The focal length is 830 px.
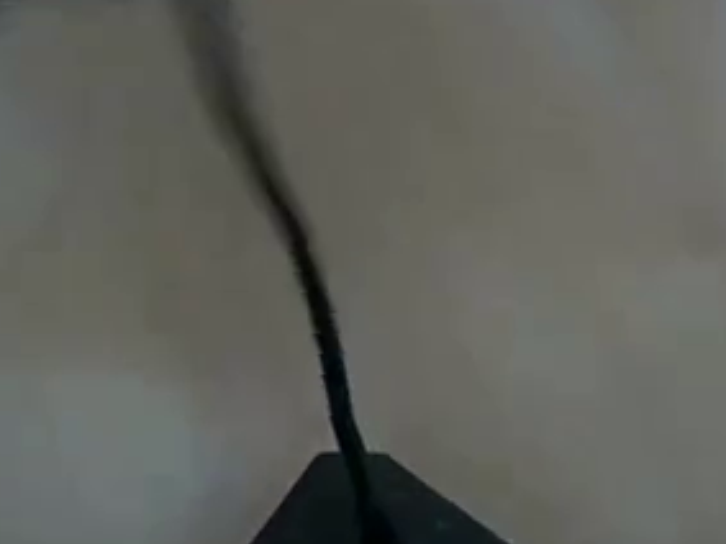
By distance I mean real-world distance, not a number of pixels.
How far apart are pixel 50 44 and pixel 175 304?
51mm

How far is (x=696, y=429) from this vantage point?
12.8 centimetres

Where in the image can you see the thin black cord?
(316, 296)

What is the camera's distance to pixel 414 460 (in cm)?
12.3

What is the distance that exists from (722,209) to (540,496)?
5.4 cm

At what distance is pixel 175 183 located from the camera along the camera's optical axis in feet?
0.438

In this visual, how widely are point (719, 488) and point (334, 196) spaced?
72 millimetres

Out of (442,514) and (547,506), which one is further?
(547,506)

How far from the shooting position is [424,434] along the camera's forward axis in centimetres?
12.4

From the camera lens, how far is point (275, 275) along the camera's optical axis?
0.130 meters

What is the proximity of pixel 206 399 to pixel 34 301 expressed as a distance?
32 millimetres

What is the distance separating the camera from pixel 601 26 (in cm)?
14.7

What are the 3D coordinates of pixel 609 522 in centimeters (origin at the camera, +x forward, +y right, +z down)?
(12.3, 3.6, 3.6)

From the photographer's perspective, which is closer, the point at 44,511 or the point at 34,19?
the point at 44,511

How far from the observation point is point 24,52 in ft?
0.455

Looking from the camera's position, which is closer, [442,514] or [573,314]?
[442,514]

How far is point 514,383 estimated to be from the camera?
0.419 feet

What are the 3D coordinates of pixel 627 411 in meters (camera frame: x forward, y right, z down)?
(0.128, 0.039, 0.021)
